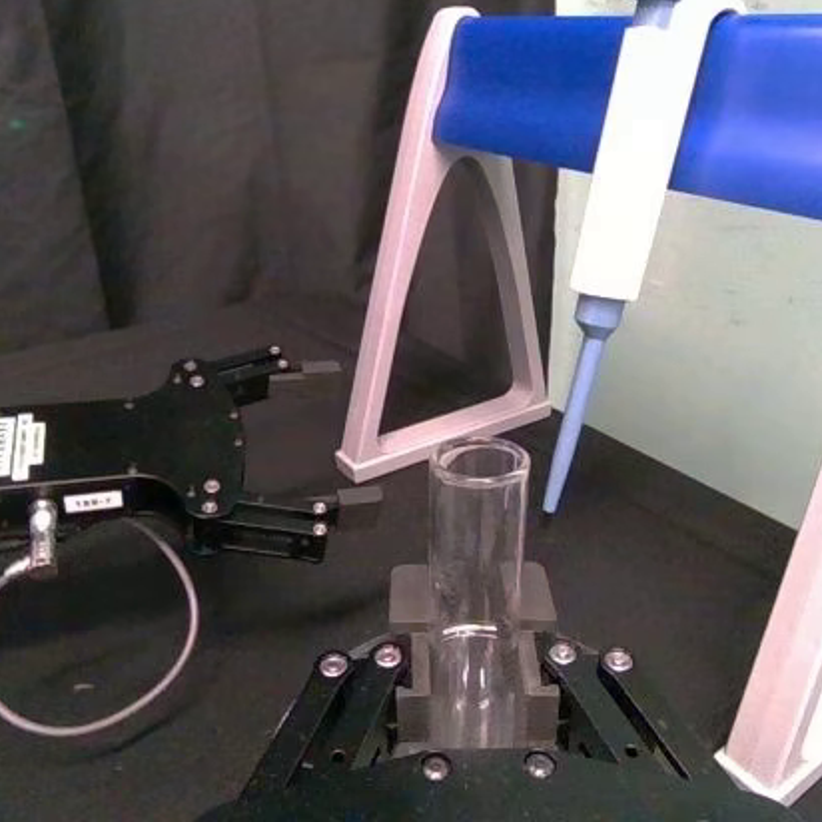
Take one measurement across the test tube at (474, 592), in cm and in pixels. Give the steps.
Real size ~ 1.6 cm
Edges: (431, 592), (517, 592)
Apparent size = 517 - 431 = 86 px
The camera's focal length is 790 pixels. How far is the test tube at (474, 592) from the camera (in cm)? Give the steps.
Distance = focal length * real size / apparent size = 790 * 1.6 / 86 = 14.7 cm
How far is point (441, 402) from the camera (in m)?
0.597
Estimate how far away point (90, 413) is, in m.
0.316
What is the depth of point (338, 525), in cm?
31.9
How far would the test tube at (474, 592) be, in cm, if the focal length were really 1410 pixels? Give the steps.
Distance = focal length * real size / apparent size = 1410 * 1.6 / 86 = 26.2 cm
